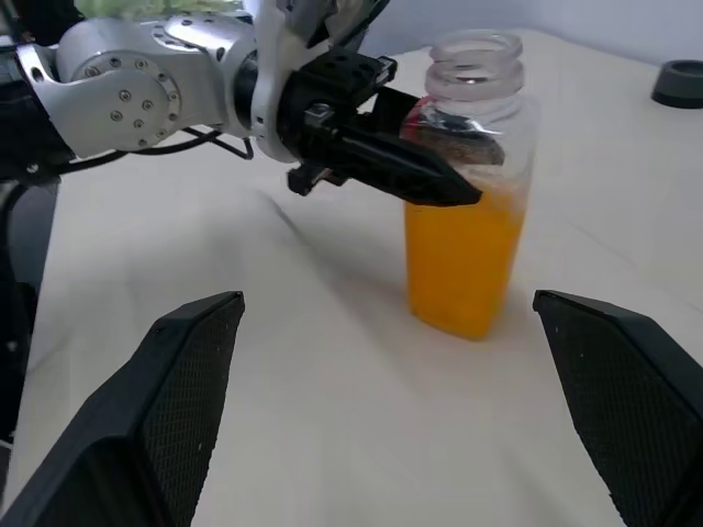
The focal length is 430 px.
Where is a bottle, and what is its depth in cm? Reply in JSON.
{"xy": [477, 120], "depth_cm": 19.0}
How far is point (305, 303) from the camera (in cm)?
29.8
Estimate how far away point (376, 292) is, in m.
0.301
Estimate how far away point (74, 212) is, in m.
0.408
